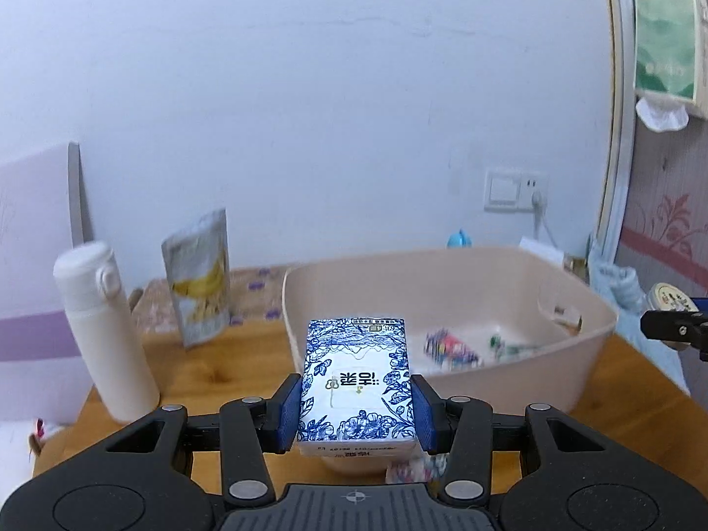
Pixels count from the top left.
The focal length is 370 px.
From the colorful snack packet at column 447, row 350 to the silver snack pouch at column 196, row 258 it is 316 millimeters.
